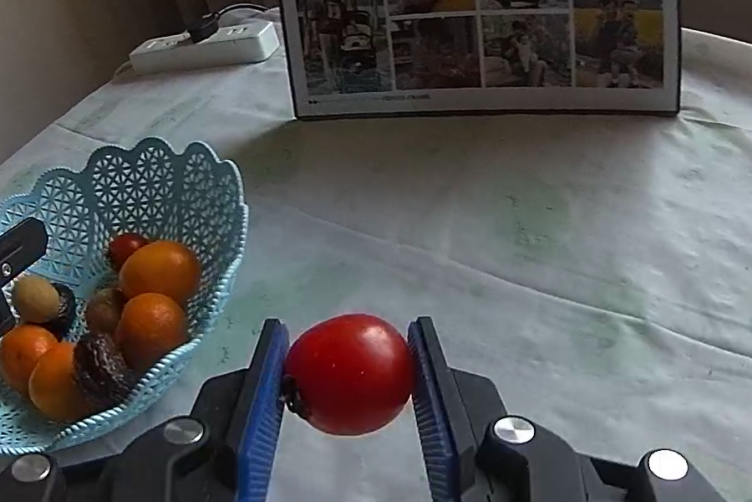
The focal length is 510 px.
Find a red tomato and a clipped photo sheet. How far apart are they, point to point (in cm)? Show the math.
Red tomato: at (350, 369), depth ≈ 10.1 cm
Clipped photo sheet: at (480, 11), depth ≈ 32.6 cm
Offset in the image plane ≈ 18.7 cm
Depth offset = 32.6 - 10.1 = 22.5 cm
Distance = √(offset in the image plane² + depth offset²) = √(18.7² + 22.5²) = 29.3 cm
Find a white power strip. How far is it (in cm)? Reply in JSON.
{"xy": [238, 44], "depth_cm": 50.7}
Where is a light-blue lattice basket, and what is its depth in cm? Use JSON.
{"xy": [154, 192], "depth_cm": 30.8}
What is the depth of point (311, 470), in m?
0.184
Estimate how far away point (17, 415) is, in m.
0.208
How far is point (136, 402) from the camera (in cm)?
16.7
